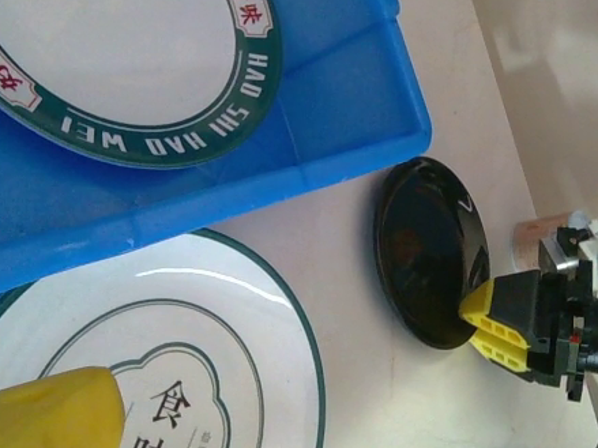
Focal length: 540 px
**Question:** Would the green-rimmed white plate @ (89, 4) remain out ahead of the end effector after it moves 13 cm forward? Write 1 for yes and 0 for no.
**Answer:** 1

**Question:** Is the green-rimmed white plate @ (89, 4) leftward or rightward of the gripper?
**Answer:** left

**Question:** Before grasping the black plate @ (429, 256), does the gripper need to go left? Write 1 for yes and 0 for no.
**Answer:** 0

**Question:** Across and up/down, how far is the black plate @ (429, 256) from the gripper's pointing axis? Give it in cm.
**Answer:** 5.1 to the right, then 16.0 down

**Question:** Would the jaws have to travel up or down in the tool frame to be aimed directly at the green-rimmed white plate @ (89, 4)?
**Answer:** up

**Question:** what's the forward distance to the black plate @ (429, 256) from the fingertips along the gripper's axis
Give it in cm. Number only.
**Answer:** 29.7

